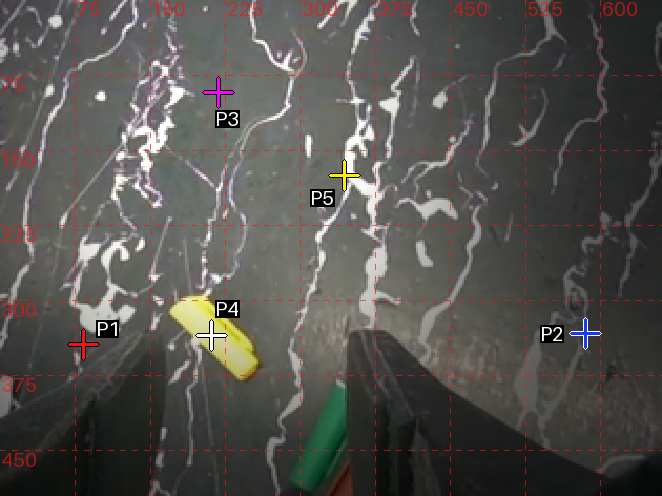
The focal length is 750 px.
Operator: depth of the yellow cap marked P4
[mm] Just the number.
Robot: 303
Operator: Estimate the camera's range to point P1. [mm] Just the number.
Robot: 318
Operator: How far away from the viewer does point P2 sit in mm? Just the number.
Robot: 295
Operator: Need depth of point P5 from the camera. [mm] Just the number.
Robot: 321
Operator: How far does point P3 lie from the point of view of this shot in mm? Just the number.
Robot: 337
